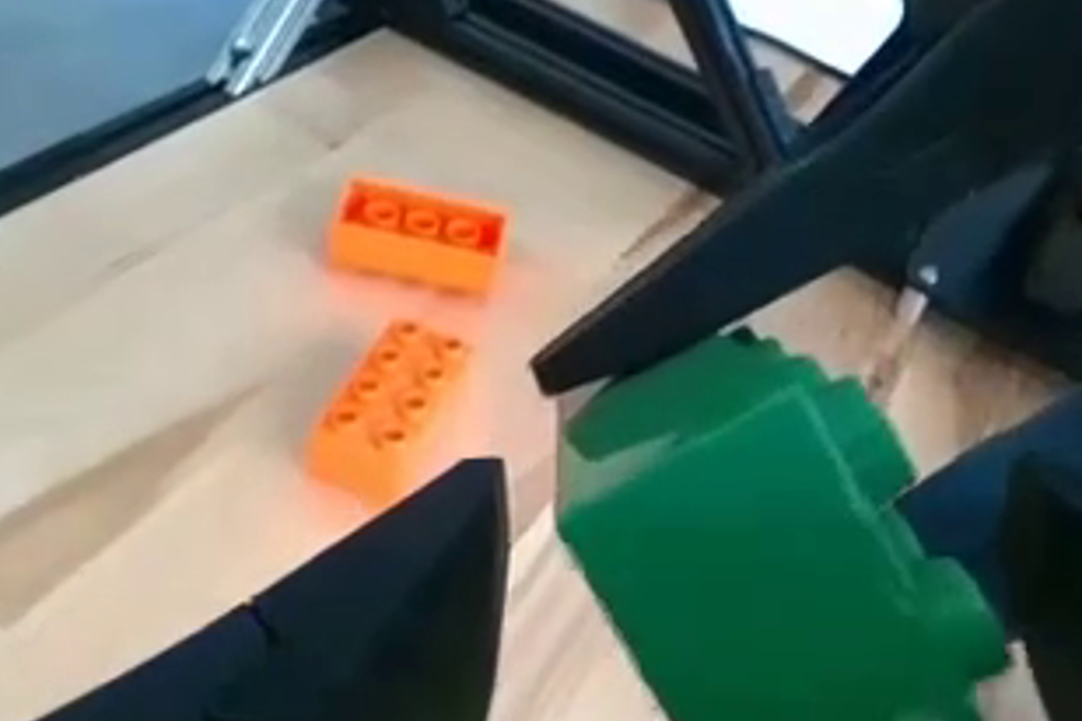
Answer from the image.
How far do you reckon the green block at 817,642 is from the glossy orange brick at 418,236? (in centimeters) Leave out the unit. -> 35.3
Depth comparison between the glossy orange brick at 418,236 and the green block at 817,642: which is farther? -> glossy orange brick
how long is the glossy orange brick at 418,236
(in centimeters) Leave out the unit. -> 6.4
